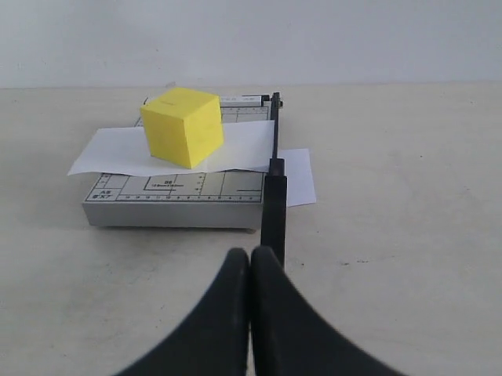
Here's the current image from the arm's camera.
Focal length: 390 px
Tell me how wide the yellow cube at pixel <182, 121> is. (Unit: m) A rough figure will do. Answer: About 0.08m, judging by the image.
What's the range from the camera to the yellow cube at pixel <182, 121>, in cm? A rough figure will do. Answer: Depth: 37cm.
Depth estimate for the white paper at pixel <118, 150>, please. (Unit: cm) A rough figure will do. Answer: It's about 45cm away.
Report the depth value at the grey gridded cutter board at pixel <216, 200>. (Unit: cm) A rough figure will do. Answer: 36cm, roughly.
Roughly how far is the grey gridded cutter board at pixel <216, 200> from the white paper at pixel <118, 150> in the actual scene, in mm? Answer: ~155mm
